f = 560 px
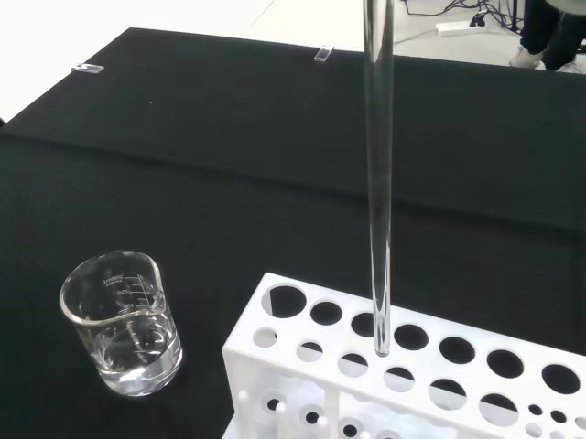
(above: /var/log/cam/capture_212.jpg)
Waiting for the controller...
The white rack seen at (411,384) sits 341 millimeters from the camera.
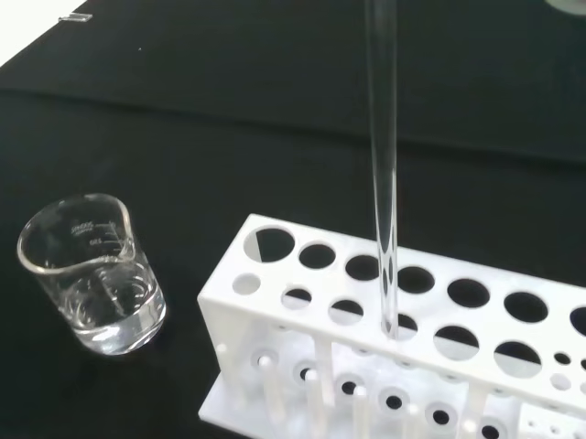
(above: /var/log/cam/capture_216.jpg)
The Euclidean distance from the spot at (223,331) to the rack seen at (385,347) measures 103 millimeters.
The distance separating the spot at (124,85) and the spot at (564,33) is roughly 514 millimeters.
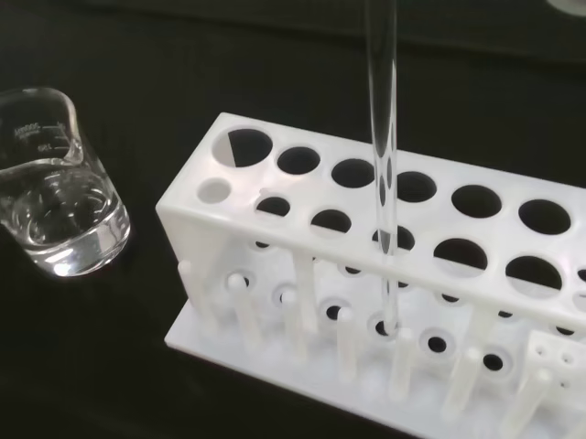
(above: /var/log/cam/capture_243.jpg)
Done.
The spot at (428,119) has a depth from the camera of 414 millimeters.
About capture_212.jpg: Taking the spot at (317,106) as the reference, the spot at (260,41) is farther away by 163 millimeters.
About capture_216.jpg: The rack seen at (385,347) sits 278 millimeters from the camera.
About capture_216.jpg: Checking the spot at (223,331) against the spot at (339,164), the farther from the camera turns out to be the spot at (339,164).
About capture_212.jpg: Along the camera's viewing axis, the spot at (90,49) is 918 millimeters out.
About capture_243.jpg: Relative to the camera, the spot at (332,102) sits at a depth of 434 millimeters.
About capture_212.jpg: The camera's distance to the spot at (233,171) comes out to 647 millimeters.
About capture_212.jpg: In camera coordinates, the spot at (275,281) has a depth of 400 millimeters.
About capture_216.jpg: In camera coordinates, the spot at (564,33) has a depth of 653 millimeters.
